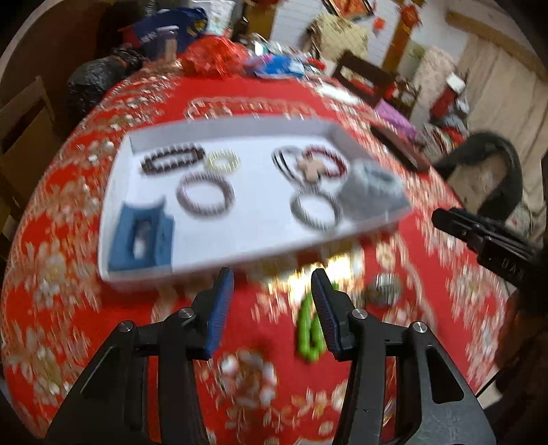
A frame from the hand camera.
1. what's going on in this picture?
a dark gripper is held over a table with a red floral cloth, where a white tray holds several bracelets and a few small items lie in front of it.
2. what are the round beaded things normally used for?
wearing on the wrist as jewellery
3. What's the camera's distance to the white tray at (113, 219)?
~15.9 centimetres.
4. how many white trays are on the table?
just one
